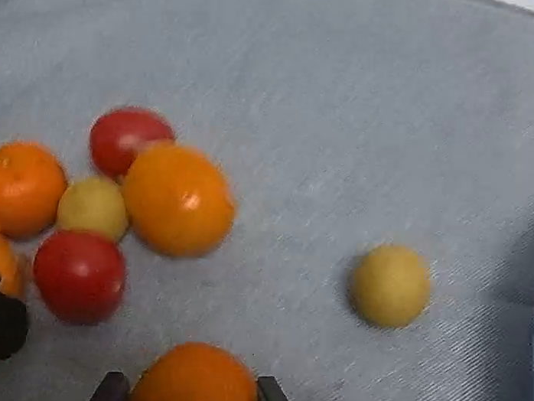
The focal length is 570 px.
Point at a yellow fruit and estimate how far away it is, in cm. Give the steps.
Pixel: (390, 282)
Endpoints: (390, 246), (390, 327)
Span in the image = 327 − 246 = 81 px
Physical span ≈ 2.7 cm
Distance = focal length × physical span / span in the image = 570 × 2.7 / 81 = 19.0 cm
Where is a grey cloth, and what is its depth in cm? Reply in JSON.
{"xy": [360, 109], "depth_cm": 24.7}
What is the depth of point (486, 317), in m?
0.185
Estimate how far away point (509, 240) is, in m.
0.203
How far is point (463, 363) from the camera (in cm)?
17.6
